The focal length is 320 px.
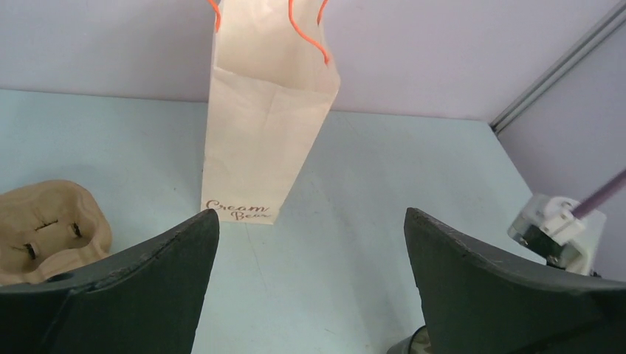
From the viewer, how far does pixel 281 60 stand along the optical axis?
42.0cm

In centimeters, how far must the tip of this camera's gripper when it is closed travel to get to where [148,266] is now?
7.7

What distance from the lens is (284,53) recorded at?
1.358ft

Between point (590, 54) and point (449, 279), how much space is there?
2.839 feet

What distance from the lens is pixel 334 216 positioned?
544 mm

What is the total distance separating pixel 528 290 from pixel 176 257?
9.7 cm

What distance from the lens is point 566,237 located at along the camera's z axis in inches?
7.81

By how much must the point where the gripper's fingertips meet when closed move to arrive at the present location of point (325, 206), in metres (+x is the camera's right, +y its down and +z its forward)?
(0.021, 0.032, 0.400)

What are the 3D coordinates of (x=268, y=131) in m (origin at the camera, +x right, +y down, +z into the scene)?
(-0.049, -0.049, 0.333)

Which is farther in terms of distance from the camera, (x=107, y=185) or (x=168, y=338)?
(x=107, y=185)

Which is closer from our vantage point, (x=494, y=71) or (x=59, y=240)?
(x=59, y=240)

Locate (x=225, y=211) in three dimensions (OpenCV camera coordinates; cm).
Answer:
(-12.8, 4.7, 45.6)

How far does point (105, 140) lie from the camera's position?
1.623 ft

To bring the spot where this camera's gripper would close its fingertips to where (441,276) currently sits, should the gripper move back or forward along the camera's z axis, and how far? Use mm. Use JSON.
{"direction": "back", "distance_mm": 42}

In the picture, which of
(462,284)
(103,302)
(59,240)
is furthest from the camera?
(59,240)

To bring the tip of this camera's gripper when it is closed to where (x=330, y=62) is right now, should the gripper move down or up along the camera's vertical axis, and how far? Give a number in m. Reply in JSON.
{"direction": "up", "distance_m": 0.141}

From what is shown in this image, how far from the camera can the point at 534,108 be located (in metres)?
0.806

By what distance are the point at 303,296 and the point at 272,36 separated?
13.83 inches

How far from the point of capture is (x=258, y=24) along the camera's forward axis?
0.376m

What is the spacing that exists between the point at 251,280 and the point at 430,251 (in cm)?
36.9

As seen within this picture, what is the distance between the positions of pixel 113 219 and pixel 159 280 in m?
0.412

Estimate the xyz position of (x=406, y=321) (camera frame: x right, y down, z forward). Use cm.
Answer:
(13.8, 21.6, 47.5)

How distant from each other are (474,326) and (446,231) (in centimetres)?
3.3

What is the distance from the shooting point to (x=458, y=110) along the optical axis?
811 millimetres

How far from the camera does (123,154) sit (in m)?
0.491

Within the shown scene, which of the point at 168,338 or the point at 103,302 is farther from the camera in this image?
the point at 168,338

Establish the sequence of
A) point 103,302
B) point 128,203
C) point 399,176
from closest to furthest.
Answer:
point 103,302 < point 128,203 < point 399,176
